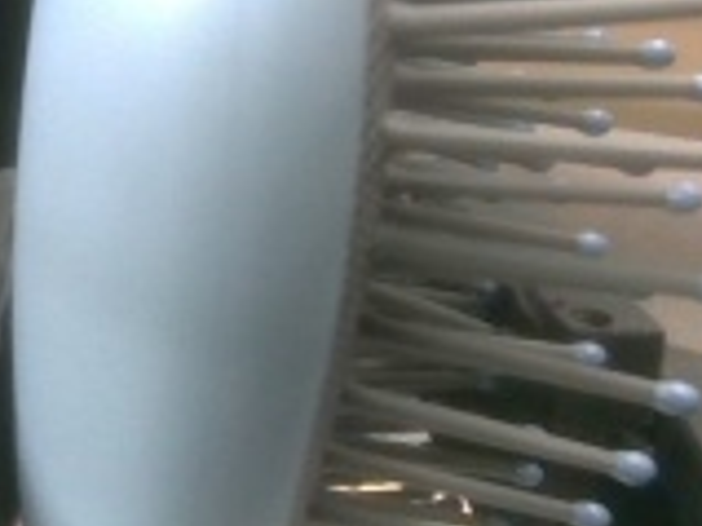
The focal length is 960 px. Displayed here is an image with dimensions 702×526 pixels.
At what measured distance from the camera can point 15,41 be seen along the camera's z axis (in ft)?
4.54

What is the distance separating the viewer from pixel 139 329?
6.1cm

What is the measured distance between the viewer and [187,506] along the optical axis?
0.06 metres

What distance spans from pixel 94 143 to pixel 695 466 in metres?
0.05

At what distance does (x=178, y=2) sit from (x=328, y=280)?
0.02 meters

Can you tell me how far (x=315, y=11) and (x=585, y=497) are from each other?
0.155ft

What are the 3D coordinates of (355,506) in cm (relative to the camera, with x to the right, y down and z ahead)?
(0.0, 2.0, 8.2)

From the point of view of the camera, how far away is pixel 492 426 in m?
0.08

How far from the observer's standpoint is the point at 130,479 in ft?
0.21

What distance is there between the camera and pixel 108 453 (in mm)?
64

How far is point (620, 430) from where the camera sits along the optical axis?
84 millimetres

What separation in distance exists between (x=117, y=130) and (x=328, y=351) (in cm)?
1.9

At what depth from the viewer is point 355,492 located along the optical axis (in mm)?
82

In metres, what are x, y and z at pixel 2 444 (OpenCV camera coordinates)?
(-0.029, 0.015, 0.077)

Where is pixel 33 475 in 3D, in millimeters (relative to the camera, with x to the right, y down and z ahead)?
(-23, 16, 70)

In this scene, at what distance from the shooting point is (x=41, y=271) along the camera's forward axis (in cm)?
6.5
